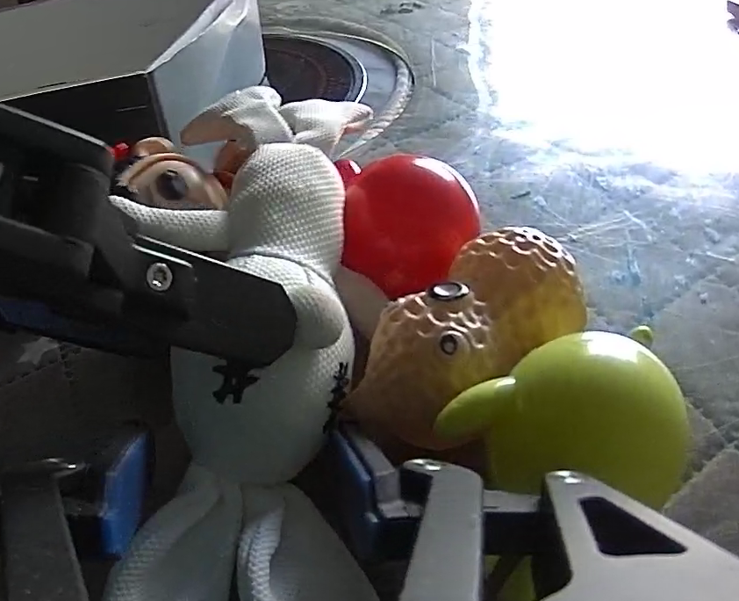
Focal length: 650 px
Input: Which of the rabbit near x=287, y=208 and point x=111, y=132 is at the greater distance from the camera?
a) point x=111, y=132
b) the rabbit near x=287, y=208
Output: a)
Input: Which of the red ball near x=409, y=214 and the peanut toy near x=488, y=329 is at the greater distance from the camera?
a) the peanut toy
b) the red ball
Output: b)
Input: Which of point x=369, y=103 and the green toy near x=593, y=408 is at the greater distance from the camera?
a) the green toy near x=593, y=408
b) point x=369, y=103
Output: b)
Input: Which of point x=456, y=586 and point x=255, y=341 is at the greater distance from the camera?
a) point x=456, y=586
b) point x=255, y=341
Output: b)
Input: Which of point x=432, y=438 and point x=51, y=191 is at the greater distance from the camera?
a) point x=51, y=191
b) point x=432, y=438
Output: b)
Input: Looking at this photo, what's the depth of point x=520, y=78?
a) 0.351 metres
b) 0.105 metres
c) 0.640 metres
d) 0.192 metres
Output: a)
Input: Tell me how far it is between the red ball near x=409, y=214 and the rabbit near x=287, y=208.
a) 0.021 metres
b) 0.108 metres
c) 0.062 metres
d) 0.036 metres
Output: d)
